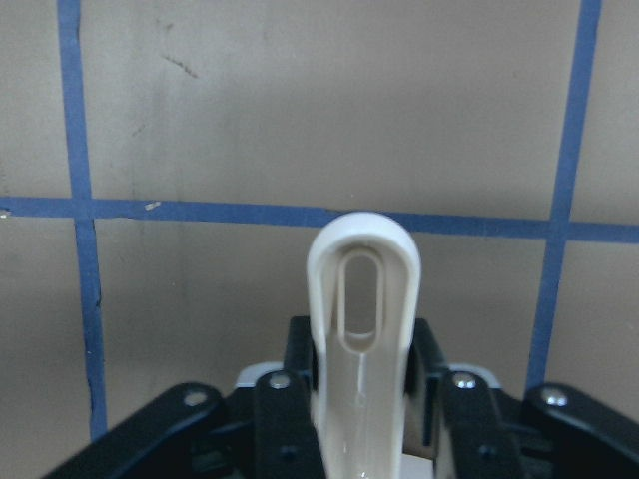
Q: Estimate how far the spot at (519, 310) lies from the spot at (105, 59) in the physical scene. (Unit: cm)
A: 23.8 centimetres
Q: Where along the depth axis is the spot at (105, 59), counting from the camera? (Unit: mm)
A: 219 millimetres
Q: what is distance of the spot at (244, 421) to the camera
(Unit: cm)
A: 10.4 centimetres
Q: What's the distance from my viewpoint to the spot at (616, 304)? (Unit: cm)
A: 23.5 centimetres
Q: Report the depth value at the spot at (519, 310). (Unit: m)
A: 0.236 metres
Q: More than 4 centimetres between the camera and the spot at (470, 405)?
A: Yep
